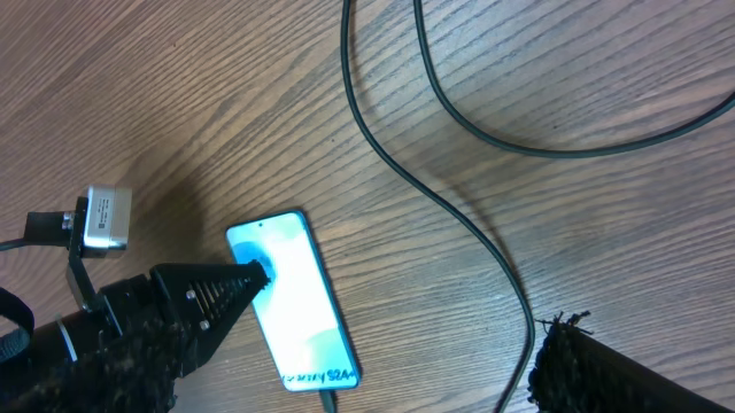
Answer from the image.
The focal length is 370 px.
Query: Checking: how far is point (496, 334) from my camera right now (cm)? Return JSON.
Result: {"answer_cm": 27.3}
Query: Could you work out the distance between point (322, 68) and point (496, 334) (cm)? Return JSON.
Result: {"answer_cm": 22.9}
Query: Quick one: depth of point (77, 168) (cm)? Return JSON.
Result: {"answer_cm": 34.2}
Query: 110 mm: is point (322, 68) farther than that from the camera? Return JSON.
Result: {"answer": true}
